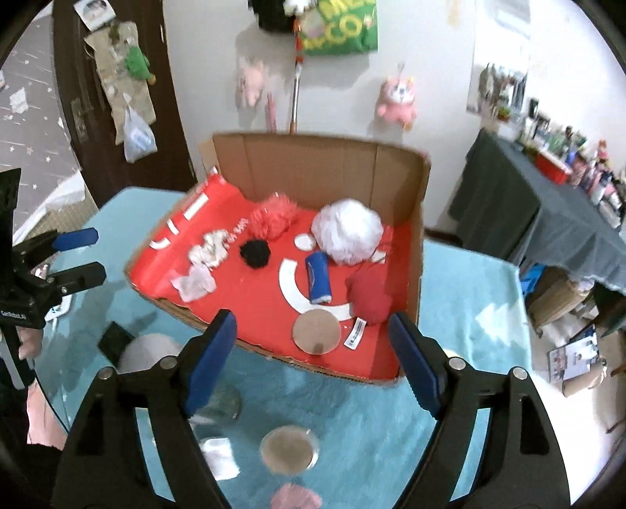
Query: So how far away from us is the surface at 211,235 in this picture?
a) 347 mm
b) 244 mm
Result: a)
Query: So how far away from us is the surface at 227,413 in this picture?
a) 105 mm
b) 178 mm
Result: b)
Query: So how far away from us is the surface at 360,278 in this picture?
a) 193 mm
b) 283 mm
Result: b)
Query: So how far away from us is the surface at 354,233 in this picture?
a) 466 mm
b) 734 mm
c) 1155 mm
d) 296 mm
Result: d)
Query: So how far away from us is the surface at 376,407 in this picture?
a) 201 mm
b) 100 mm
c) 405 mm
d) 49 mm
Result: a)
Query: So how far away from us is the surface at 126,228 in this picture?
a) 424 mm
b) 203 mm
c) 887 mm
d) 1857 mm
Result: a)
